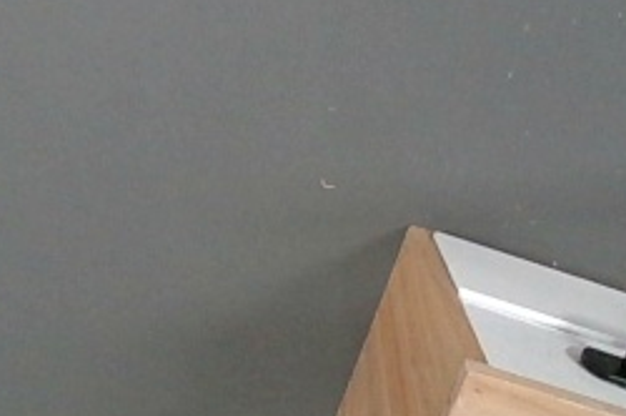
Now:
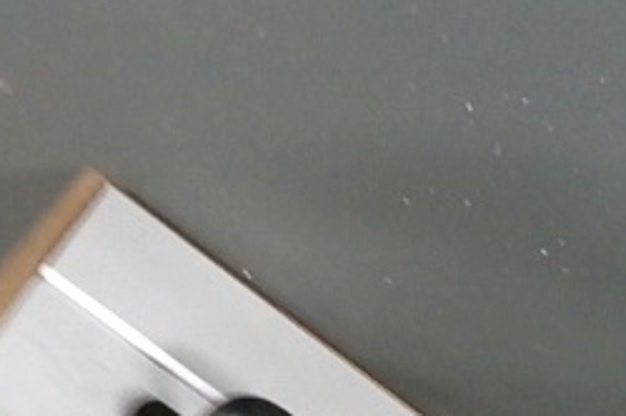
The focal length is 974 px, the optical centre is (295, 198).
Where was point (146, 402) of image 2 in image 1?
[582, 352]
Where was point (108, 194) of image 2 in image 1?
[436, 235]
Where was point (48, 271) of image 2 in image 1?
[461, 289]
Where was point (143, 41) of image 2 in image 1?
[423, 113]
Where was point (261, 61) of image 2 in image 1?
[516, 96]
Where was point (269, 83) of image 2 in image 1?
[527, 111]
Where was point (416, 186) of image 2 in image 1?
out of view
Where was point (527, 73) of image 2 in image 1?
out of view
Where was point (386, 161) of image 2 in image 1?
out of view
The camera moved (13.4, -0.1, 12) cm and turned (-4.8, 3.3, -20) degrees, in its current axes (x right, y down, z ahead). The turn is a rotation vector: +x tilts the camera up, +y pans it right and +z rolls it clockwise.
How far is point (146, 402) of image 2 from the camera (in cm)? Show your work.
Match in image 1: (582, 352)
Lens distortion: small
Without the rotation = (582, 352) rotated by (4.8, -3.3, 20) degrees = (466, 346)
Parallax in x = 466 - 146 = 320 px
Pixels from centre = 466 - 295 = 171 px
Depth = (focal length * move right - pixels from centre * move ahead) / parallax = (974 * 13.4 - 171 * 12) / 320 = (13051.6 - 2052) / 320 = 10999.6 / 320 = 34.4 cm
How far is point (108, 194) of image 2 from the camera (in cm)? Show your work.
Match in image 1: (436, 235)
Lens distortion: small
Without the rotation = (436, 235) rotated by (4.8, -3.3, 20) degrees = (373, 191)
Parallax in x = 373 - 108 = 265 px
Pixels from centre = 373 - 295 = 78 px
Depth = (focal length * move right - pixels from centre * move ahead) / parallax = (974 * 13.4 - 78 * 12) / 265 = (13051.6 - 936) / 265 = 12115.6 / 265 = 45.7 cm
